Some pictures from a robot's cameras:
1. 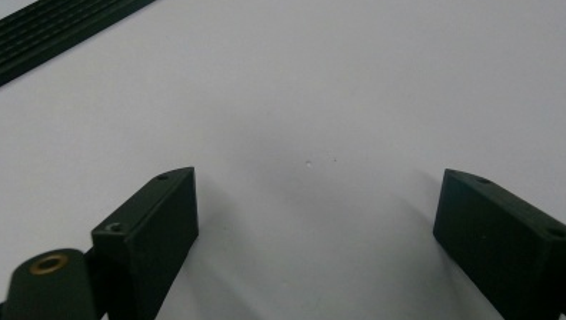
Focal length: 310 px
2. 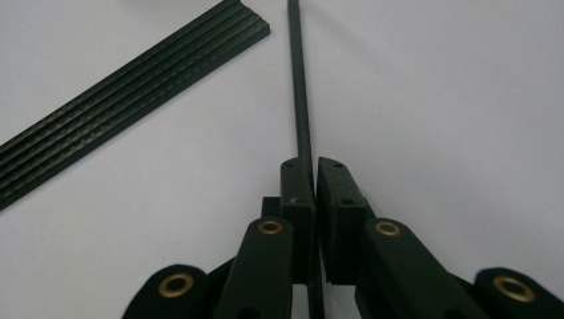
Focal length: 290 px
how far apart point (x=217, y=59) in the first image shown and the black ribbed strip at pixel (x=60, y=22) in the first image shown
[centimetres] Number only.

7.9

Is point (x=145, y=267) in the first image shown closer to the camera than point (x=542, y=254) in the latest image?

Yep

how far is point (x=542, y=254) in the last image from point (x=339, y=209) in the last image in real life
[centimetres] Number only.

8.8

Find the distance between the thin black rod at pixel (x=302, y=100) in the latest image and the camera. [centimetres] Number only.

13.4

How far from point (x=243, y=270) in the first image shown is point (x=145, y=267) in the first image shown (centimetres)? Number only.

4.1

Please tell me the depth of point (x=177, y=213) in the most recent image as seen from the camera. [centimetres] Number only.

11.8

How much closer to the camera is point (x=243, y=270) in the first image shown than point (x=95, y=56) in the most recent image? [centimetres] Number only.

5.5

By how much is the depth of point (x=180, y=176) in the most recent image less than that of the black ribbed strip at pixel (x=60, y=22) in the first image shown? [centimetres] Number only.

2.4

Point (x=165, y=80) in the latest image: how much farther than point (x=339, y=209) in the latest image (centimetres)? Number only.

6.8

